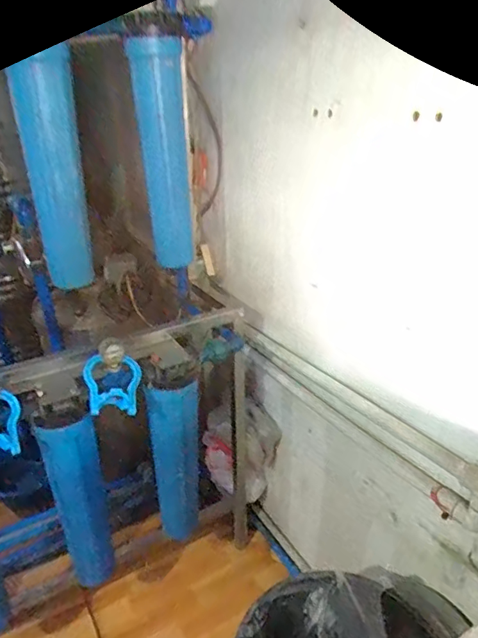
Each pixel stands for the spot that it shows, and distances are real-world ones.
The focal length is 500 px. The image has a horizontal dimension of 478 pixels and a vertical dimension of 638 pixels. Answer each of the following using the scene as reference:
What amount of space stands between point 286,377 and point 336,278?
0.376 metres

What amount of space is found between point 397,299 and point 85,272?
2.772 feet

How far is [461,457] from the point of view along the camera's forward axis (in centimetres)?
91.0

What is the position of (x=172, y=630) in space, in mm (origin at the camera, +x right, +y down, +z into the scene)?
(-202, 946, 1522)

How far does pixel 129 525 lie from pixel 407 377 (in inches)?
50.76

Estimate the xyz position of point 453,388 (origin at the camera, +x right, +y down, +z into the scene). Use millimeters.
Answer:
(393, 128, 918)

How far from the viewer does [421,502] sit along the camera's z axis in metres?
1.081

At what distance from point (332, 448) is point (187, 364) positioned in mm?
474

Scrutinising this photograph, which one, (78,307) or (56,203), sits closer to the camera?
(56,203)

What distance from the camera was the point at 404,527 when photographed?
1162 mm

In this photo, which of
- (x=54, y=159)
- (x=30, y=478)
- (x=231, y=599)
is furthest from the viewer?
(x=30, y=478)

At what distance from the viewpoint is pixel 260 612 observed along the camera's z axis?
3.141 ft

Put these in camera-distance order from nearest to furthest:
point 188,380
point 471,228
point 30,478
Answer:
point 471,228 → point 188,380 → point 30,478

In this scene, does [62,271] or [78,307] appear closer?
[62,271]

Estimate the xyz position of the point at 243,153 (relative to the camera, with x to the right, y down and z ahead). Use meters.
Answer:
(0.011, -0.455, 1.375)

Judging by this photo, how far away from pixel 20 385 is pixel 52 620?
0.945 m

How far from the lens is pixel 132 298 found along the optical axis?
1718 mm

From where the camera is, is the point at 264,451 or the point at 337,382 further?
the point at 264,451

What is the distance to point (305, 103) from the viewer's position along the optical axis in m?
1.071

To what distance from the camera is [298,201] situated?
122.4 cm

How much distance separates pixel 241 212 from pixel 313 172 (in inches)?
15.20

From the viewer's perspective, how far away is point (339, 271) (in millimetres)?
1149

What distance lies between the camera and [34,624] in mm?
1568
